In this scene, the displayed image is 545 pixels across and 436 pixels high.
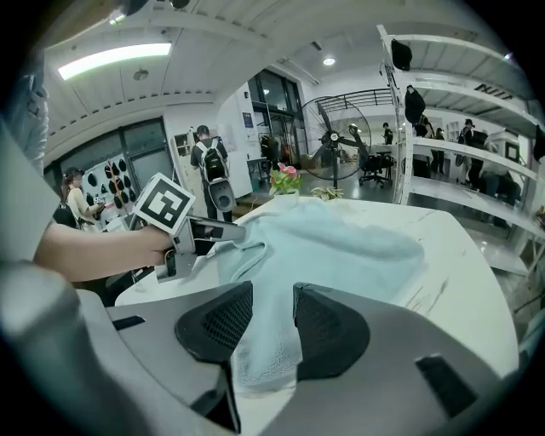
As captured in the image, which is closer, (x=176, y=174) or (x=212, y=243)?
(x=212, y=243)

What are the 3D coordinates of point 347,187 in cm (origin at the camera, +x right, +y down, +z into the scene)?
(132.5, -59.0, 207.4)

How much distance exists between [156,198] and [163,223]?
1.35 inches

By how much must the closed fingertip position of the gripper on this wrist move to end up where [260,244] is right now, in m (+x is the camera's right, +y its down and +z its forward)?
(-0.022, -0.001, 0.168)

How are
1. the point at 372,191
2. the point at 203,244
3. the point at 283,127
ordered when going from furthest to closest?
the point at 283,127 > the point at 372,191 > the point at 203,244

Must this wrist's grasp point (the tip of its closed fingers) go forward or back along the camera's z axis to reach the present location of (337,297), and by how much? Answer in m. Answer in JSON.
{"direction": "back", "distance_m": 0.036}

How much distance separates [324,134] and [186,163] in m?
2.277

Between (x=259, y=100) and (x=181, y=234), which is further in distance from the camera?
(x=259, y=100)

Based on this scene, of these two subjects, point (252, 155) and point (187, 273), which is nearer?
point (187, 273)

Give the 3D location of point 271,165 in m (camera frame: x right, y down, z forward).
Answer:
(-0.070, -1.715, 3.810)

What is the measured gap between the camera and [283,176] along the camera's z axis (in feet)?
1.212

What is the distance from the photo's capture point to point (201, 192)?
229.4cm

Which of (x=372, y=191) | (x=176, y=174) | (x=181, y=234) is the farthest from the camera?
(x=176, y=174)

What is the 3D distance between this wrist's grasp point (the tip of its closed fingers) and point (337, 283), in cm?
12.4

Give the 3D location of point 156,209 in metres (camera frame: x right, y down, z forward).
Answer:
(-0.152, -0.014, 0.132)

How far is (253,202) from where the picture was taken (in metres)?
2.555

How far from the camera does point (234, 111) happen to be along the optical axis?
2.647m

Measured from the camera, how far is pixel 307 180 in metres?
3.101

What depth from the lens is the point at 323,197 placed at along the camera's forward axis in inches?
13.41

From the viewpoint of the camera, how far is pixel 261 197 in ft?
8.769

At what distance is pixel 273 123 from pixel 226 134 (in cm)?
239.2

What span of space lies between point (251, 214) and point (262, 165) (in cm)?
348.7

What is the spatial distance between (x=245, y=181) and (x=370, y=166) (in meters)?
2.585

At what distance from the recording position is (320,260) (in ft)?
0.700

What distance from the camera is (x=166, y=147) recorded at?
81.57 inches

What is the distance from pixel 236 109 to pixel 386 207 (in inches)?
153.86

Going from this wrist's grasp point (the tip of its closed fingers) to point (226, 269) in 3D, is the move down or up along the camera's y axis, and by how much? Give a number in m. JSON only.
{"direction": "down", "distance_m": 0.042}
